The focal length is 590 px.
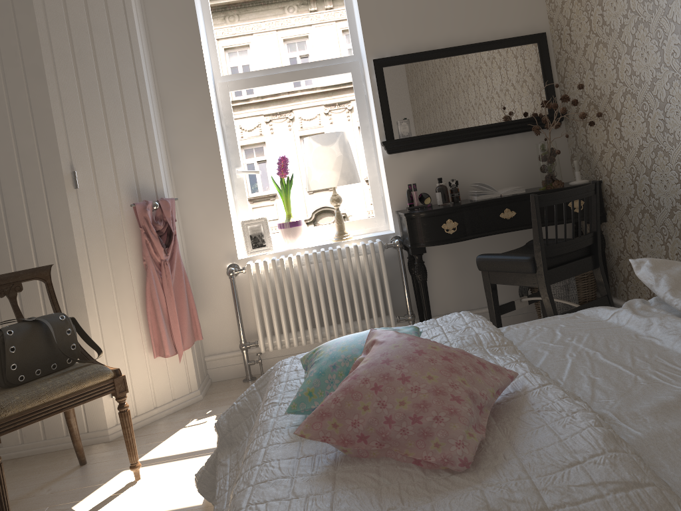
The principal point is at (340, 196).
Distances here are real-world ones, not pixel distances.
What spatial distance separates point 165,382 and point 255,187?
4.19ft

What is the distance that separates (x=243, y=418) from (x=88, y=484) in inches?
39.6

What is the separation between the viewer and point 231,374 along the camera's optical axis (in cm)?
348

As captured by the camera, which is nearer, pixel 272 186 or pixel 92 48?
pixel 92 48

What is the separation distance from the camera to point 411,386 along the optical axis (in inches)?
44.6

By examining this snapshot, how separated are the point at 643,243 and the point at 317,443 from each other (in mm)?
2288

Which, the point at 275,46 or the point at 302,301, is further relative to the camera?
the point at 275,46

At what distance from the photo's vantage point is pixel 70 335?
238 cm

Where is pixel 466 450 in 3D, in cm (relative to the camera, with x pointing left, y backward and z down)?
(-22, -102, 44)

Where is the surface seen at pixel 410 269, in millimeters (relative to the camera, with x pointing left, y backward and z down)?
(-414, -3461, 433)

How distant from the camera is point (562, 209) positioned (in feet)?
10.3

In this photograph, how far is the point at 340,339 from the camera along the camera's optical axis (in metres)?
1.53

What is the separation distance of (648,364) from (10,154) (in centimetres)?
276

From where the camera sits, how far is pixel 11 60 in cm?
279

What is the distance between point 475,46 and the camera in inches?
138

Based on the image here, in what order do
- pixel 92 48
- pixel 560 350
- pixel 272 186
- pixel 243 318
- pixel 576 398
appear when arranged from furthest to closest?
pixel 272 186 > pixel 243 318 > pixel 92 48 > pixel 560 350 > pixel 576 398

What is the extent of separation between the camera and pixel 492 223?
3163 millimetres

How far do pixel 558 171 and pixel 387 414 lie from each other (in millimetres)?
2509

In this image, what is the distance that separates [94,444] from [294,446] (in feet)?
6.60

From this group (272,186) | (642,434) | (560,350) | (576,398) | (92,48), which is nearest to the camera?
(642,434)

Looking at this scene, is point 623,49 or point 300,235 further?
point 300,235

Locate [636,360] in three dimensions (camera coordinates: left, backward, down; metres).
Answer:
(-0.74, -1.46, 0.41)

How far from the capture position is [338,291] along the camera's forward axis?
335cm
